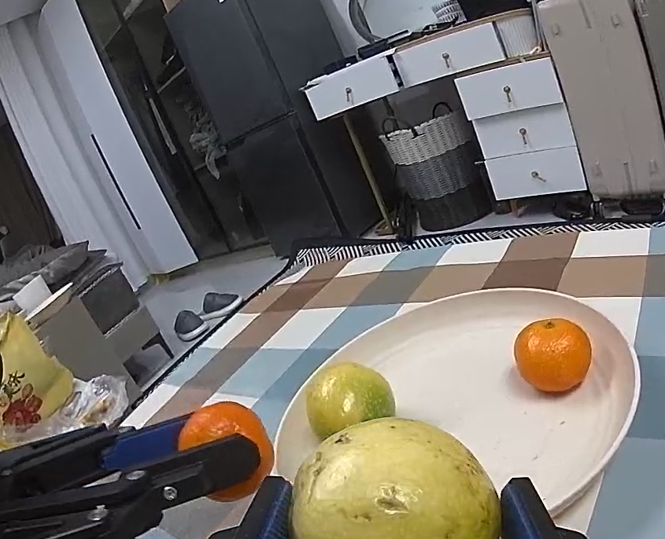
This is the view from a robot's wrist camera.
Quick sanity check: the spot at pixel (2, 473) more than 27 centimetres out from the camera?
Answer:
No
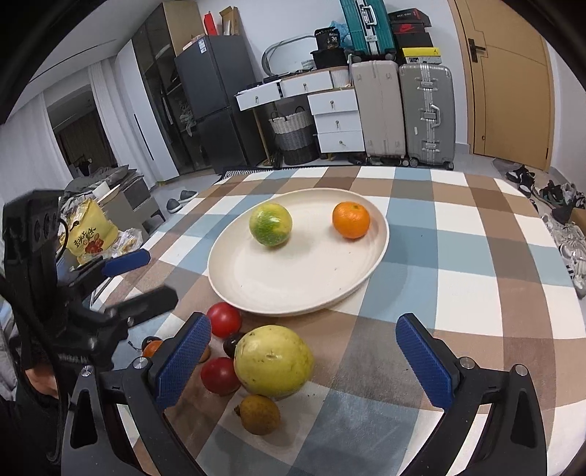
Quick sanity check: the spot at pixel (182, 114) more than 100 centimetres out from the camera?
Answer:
Yes
